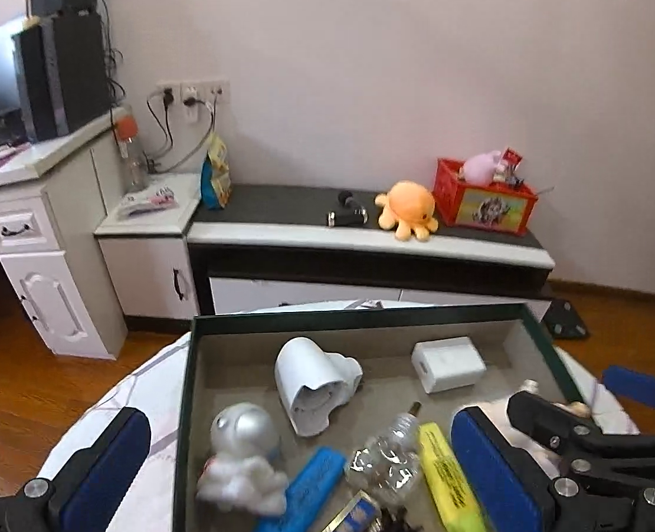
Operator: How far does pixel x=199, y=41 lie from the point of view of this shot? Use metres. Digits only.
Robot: 0.963
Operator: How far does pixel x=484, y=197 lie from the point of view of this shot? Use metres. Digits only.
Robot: 1.102
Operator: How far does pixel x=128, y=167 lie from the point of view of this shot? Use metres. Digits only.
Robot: 1.069
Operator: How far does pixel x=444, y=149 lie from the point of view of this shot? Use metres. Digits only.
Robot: 1.229
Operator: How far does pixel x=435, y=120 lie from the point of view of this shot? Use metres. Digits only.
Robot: 1.166
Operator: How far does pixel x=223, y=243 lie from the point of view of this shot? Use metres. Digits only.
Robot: 0.977
